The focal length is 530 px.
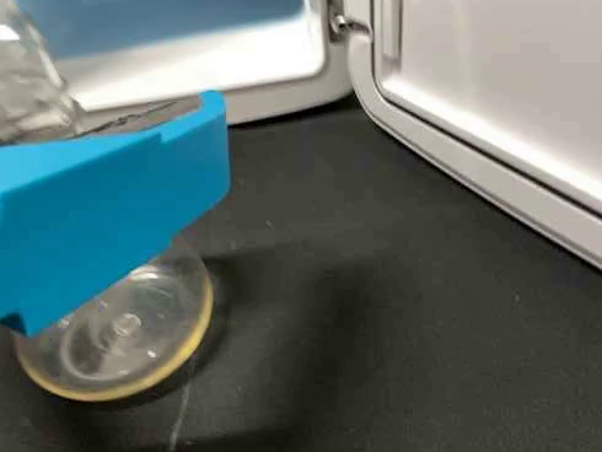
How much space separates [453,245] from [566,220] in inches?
1.91

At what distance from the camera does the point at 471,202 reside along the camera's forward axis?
278 millimetres

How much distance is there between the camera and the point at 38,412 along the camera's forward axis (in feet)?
0.710

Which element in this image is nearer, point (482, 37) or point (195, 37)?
point (482, 37)

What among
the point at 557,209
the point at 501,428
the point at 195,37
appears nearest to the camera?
the point at 501,428

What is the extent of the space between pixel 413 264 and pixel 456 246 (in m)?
0.023

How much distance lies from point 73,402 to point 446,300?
0.161 meters

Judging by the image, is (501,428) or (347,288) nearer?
(501,428)

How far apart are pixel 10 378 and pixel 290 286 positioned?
0.423 feet

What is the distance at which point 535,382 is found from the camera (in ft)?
0.666

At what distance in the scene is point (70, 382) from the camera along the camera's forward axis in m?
0.213

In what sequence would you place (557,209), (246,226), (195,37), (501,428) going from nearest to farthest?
(501,428), (557,209), (246,226), (195,37)

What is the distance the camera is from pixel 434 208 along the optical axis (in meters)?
0.278

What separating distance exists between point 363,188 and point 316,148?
5.0cm

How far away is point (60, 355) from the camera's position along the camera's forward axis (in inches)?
8.78

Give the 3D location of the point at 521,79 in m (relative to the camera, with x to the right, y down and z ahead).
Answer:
(0.089, -0.060, 0.223)

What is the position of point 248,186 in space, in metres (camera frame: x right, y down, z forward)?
(-0.031, -0.023, 0.310)

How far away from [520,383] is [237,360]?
10.8 cm

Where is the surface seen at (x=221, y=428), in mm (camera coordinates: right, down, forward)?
(-30, 76, 203)

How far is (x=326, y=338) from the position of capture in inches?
8.94

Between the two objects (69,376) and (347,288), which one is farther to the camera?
(347,288)

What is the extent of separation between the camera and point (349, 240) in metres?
0.269

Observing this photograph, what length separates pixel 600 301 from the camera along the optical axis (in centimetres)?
22.6
